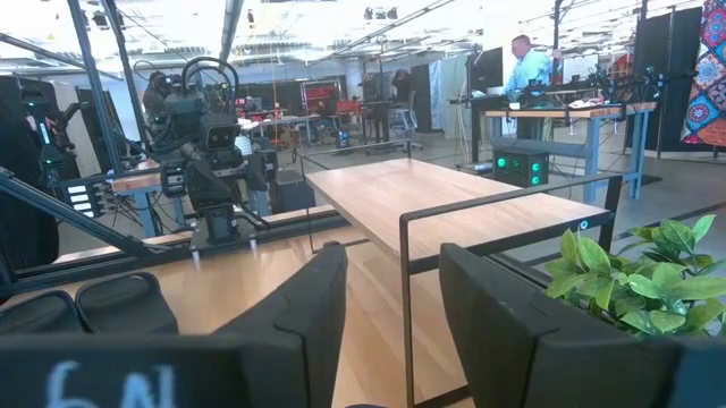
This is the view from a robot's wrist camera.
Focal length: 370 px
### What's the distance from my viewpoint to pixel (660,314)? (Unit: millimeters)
around 197 millimeters

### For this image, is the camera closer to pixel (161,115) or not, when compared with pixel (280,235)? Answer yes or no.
yes

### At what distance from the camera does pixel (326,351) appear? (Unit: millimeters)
around 69 millimeters

